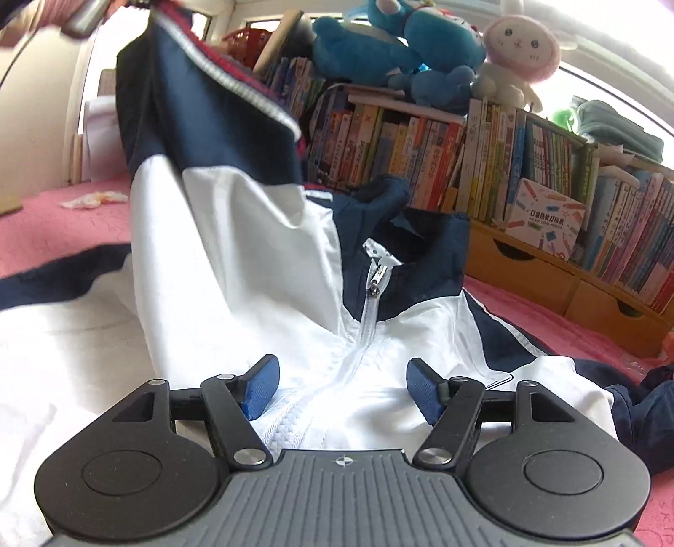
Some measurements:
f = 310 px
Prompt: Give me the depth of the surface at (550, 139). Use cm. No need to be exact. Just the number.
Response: 40

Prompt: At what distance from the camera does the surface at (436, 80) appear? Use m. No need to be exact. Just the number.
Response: 0.42

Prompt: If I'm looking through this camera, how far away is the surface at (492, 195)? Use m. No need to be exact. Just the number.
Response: 0.47

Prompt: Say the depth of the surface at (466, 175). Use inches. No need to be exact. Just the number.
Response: 19

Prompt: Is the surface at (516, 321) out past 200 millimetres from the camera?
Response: Yes

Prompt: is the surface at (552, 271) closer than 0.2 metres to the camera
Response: No

